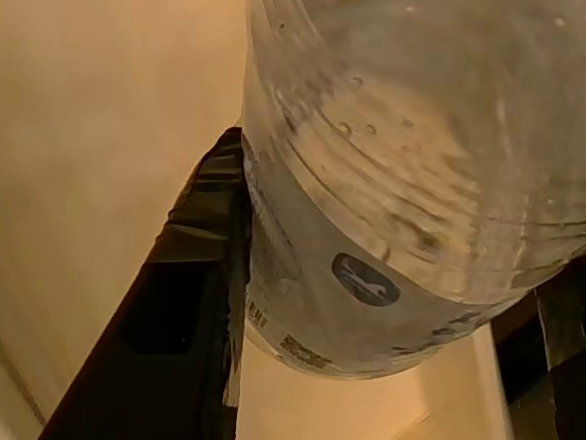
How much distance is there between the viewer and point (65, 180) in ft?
0.862

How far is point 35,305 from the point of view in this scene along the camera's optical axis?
273mm

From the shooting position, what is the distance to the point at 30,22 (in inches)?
9.34

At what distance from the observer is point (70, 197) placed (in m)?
0.266

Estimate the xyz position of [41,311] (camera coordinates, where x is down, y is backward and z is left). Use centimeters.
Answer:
(3.8, -27.5, 10.3)

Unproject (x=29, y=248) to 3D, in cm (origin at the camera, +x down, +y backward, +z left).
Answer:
(1.1, -26.5, 10.5)

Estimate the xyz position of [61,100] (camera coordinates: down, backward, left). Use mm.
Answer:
(-46, -251, 88)

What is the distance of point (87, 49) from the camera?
250mm

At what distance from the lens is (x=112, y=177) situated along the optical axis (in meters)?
0.271

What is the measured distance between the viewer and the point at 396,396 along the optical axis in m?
0.396

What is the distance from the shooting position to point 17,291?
0.267 meters

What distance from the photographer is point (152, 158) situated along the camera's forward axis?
276 millimetres

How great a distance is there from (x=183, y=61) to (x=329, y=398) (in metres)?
0.205
